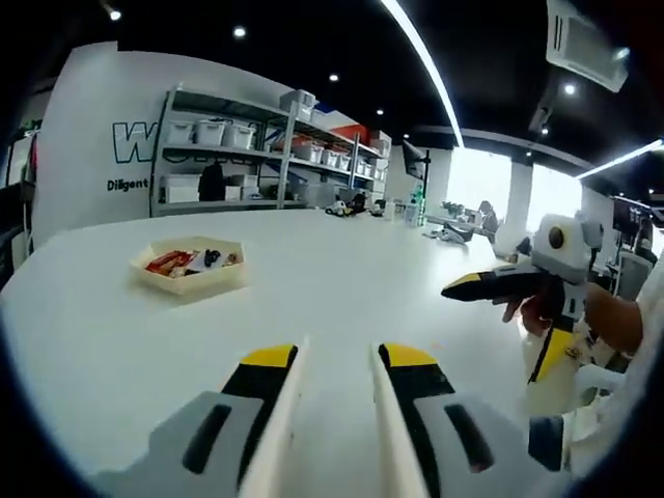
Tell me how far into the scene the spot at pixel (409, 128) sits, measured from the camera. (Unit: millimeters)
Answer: 4483 millimeters.
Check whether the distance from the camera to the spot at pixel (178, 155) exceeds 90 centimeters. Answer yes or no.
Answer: Yes.
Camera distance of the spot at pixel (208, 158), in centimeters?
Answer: 210.3 centimeters.
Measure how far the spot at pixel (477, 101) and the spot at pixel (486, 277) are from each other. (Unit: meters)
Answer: 4.240 meters.
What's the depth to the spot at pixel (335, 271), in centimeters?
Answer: 41.2 centimeters.
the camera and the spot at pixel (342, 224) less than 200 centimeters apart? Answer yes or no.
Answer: Yes.
